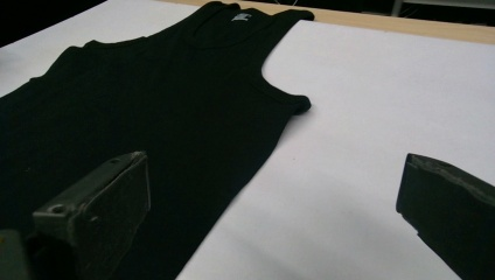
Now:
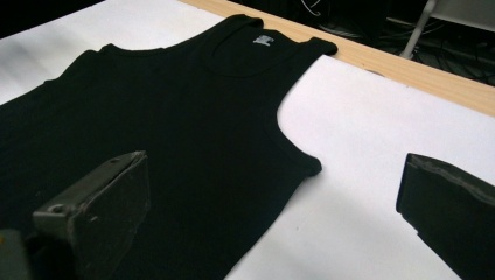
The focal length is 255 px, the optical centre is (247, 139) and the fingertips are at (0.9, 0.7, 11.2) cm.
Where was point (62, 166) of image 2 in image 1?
[52, 143]
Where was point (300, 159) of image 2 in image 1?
[288, 99]
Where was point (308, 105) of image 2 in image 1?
[292, 58]
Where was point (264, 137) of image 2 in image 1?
[251, 88]
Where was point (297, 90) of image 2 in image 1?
[279, 49]
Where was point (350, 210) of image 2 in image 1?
[345, 136]
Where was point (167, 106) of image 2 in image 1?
[153, 80]
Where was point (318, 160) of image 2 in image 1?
[306, 97]
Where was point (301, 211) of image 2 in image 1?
[296, 143]
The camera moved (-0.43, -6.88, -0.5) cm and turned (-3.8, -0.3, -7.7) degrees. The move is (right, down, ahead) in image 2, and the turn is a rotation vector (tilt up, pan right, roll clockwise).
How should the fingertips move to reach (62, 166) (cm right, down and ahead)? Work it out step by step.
Same point in image 1: (52, 143)
Lens distortion: small
Corrected for the turn = (52, 143) rotated by (3.8, 0.3, 7.7) degrees = (56, 100)
Shift in y = 100 - 166 = -66 px
Pixels from centre = 100 - 139 = -39 px
Depth = (focal length · move down - pixels from centre · move ahead) / shift = (255 · (-6.88) - (-39) · (-0.5)) / (-66) = (-1754.4 - 19.5) / (-66) = -1773.9 / (-66) = 26.9 cm
Right of the camera ≈ -19.7 cm
Down from the camera ≈ 2.8 cm
From the fingertips = (right, down, depth) - fingertips = (-19.7, 2.8, 26.9) - (0.9, 0.7, 11.2) = (-20.6, 2.1, 15.7) cm
Between the fingers? no
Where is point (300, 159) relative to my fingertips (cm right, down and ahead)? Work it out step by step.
Same point in image 1: (288, 99)
Lens distortion: small
Corrected for the turn = (288, 99) rotated by (3.8, 0.3, 7.7) degrees = (296, 88)
Shift in y = 88 - 159 = -71 px
Pixels from centre = 88 - 139 = -51 px
Depth = (focal length · move down - pixels from centre · move ahead) / shift = (255 · (-6.88) - (-51) · (-0.5)) / (-71) = (-1754.4 - 25.5) / (-71) = -1779.9 / (-71) = 25.1 cm
Right of the camera = (x - centre x) · depth / focal length = (300 - 247) · 25.1 / 255 = 5.2 cm
Down from the camera = (y - centre y) · depth / focal length = (159 - 139) · 25.1 / 255 = 2.0 cm
From the fingertips = (right, down, depth) - fingertips = (5.2, 2.0, 25.1) - (0.9, 0.7, 11.2) = (4.3, 1.3, 13.9) cm
Between the fingers? no
